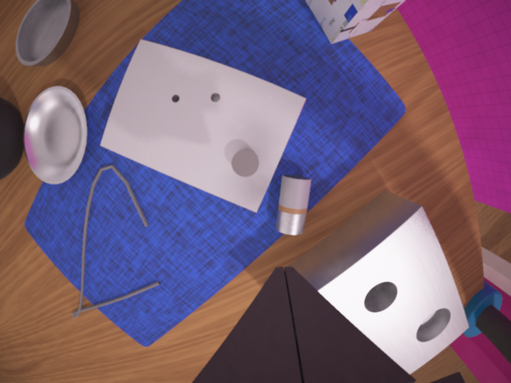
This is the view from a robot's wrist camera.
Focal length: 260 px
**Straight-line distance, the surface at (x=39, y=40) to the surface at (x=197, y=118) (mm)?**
261

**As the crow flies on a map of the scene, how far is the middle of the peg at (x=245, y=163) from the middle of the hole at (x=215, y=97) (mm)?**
53

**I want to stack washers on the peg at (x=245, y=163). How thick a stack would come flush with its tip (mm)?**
11

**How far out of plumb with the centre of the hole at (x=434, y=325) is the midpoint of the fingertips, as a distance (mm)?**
214

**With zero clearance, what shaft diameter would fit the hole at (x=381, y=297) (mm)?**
33

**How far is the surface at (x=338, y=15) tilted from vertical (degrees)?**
0

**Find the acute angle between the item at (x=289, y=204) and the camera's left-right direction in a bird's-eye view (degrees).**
84

